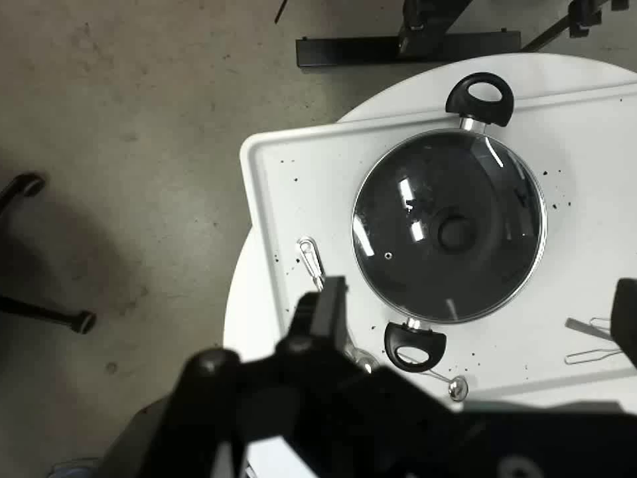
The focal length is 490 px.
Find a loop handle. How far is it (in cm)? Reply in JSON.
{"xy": [418, 338], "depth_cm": 65.9}
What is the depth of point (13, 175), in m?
1.48
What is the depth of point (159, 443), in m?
0.09
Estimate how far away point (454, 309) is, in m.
0.62
